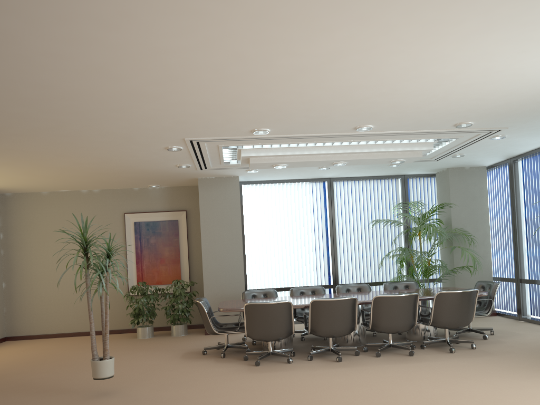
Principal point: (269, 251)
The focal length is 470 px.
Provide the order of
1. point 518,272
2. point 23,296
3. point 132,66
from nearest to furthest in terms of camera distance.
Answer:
point 132,66 → point 518,272 → point 23,296

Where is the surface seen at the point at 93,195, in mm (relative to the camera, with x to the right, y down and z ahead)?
(-3707, -1175, 9745)

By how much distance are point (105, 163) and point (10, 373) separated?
3.36 m

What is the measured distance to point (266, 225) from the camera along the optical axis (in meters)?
9.84

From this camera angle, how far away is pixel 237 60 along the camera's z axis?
377 cm

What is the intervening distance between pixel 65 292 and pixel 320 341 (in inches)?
217

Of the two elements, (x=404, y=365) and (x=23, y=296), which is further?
(x=23, y=296)

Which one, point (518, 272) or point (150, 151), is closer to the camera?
point (150, 151)

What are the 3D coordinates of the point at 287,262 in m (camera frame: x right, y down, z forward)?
(0.36, 0.22, 9.86)

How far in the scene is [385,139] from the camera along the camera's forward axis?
6696mm

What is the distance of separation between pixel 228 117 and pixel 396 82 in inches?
74.0

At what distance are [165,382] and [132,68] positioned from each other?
356 centimetres

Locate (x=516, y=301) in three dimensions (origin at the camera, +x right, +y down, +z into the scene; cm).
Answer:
(478, 96, 903)

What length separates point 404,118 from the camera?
568 cm

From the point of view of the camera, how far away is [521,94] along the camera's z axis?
5.01 metres

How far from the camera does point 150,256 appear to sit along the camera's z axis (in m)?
9.78

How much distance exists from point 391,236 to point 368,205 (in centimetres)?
82

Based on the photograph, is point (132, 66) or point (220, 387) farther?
point (220, 387)

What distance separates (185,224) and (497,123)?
20.1 ft

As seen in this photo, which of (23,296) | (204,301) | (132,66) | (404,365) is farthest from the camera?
(23,296)

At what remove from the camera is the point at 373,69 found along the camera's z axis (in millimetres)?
4095

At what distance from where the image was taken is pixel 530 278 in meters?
8.44

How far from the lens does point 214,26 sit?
10.5ft
